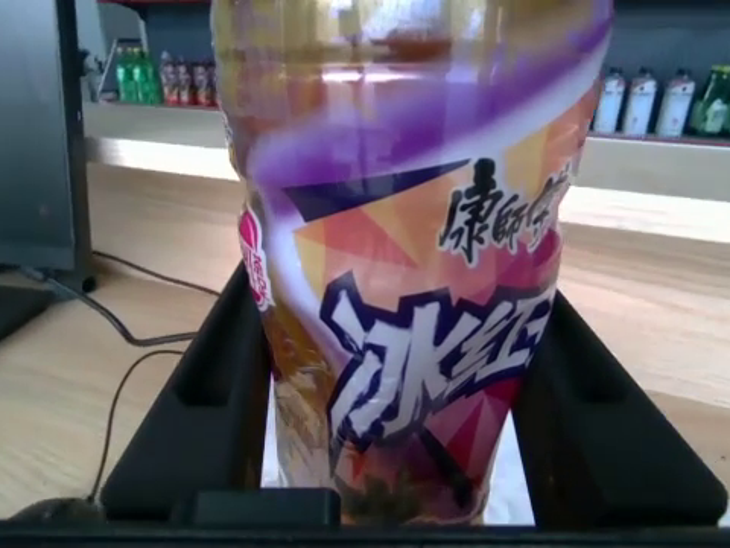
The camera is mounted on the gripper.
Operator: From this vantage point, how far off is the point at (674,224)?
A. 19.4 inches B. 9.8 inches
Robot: B
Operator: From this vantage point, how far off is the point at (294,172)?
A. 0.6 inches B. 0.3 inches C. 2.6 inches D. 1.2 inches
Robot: C
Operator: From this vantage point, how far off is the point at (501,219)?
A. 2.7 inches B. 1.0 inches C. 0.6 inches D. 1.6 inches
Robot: A
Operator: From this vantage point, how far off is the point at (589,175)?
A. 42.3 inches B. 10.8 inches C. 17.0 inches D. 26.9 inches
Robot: B
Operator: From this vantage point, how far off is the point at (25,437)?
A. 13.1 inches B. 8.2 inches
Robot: A
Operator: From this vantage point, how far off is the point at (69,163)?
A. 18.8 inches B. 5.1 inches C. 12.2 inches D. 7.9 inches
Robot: C
